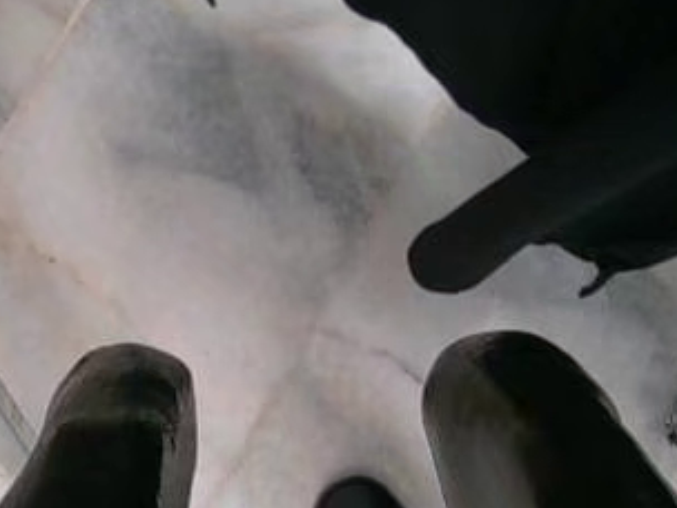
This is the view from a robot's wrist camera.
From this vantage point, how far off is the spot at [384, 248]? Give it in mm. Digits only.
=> 658
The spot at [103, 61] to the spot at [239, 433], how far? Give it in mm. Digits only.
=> 289
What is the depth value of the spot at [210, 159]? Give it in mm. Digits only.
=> 658
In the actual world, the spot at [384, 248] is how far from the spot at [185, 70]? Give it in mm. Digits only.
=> 194
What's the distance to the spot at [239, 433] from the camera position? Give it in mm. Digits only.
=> 636
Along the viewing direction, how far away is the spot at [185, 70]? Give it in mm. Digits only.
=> 665
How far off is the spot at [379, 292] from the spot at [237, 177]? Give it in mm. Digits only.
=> 133
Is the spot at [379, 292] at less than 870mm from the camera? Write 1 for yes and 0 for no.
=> 1
